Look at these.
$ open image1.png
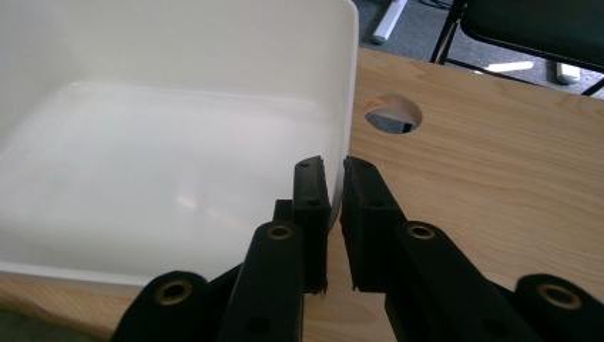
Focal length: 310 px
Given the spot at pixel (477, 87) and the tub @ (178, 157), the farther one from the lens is the spot at pixel (477, 87).
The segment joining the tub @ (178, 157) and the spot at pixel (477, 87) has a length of 27.1 centimetres.
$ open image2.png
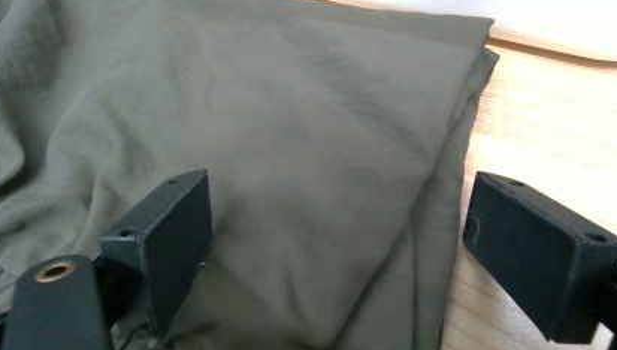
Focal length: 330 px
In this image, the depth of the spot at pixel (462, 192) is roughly 9.7 centimetres.
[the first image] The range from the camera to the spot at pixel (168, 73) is 26.4 centimetres.
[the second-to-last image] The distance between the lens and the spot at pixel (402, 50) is 136.6 centimetres.
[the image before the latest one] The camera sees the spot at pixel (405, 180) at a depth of 22.6 centimetres.
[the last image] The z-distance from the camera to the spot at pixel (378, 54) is 12.5 centimetres.
